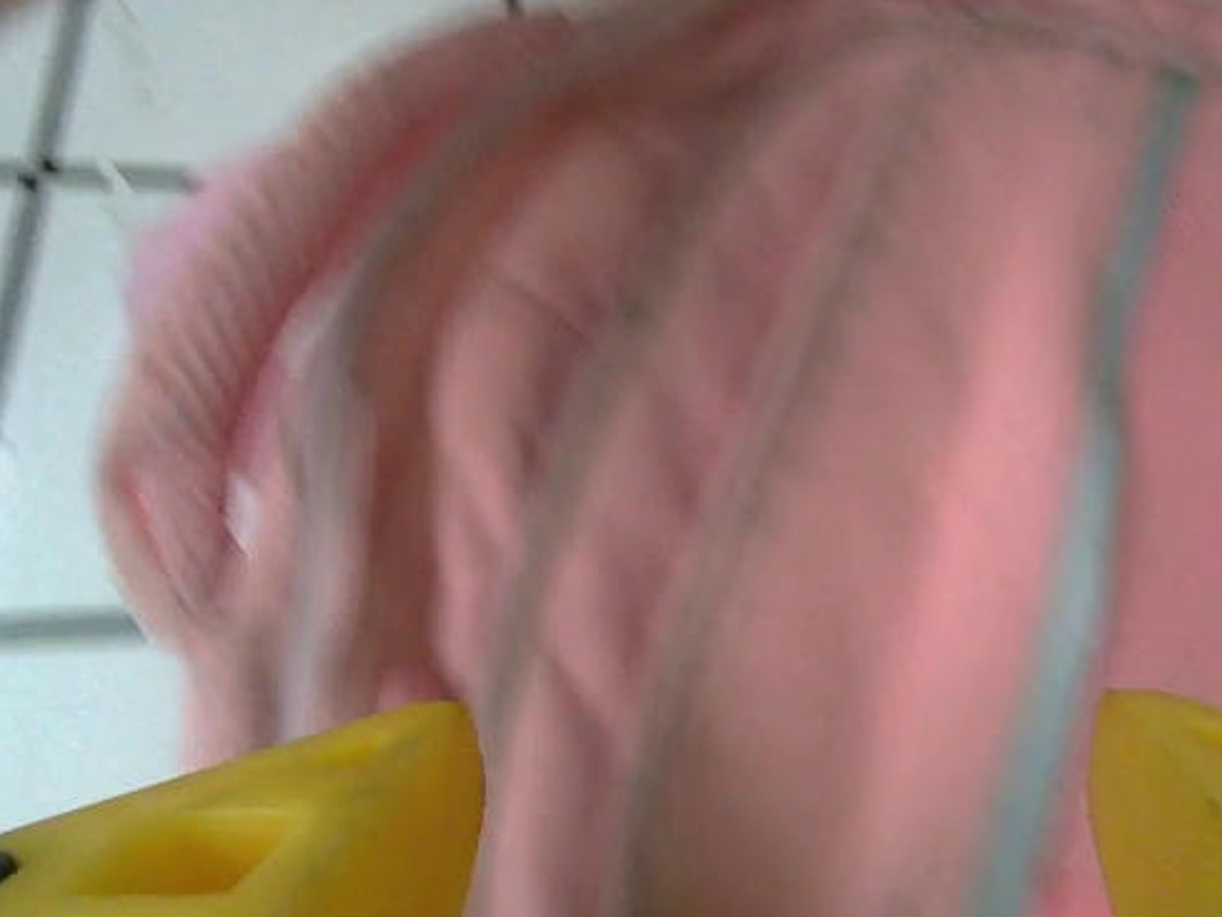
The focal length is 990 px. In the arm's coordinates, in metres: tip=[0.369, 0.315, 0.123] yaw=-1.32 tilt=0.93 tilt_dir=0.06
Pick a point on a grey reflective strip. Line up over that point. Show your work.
Grey reflective strip: at (1073, 622)
Where the gripper would land: (687, 785)
Offset right in the picture ≈ 0.061 m
Offset up in the picture ≈ 0.024 m
Picture right, in the arm's axes = (cos(yaw), sin(yaw)) = (cos(-1.32), sin(-1.32)) = (0.248, -0.969)
Picture up, in the arm's axes = (-sin(yaw), cos(yaw)) = (0.969, 0.248)
Move = offset right * picture right + offset up * picture up = 0.061 * (0.248, -0.969) + 0.024 * (0.969, 0.248) = (0.038, -0.053) m
New position = tip + move = (0.369, 0.315) + (0.038, -0.053) = (0.407, 0.262) m
Length of the move = sqrt(0.038^2 + (-0.053)^2) = 0.065 m
Already lined up (within 0.02 m)? 0.065 >= 0.02, so no
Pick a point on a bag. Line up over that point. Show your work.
Bag: at (867, 347)
Where the gripper would land: (687, 785)
Offset right in the picture ≈ 0.029 m
Offset up in the picture ≈ 0.070 m
Picture right, in the arm's axes = (cos(yaw), sin(yaw)) = (cos(-1.32), sin(-1.32)) = (0.248, -0.969)
Picture up, in the arm's axes = (-sin(yaw), cos(yaw)) = (0.969, 0.248)
Move = offset right * picture right + offset up * picture up = 0.029 * (0.248, -0.969) + 0.070 * (0.969, 0.248) = (0.075, -0.011) m
New position = tip + move = (0.369, 0.315) + (0.075, -0.011) = (0.444, 0.304) m
Length of the move = sqrt(0.075^2 + (-0.011)^2) = 0.076 m
Already lined up (within 0.02 m)? 0.076 >= 0.02, so no
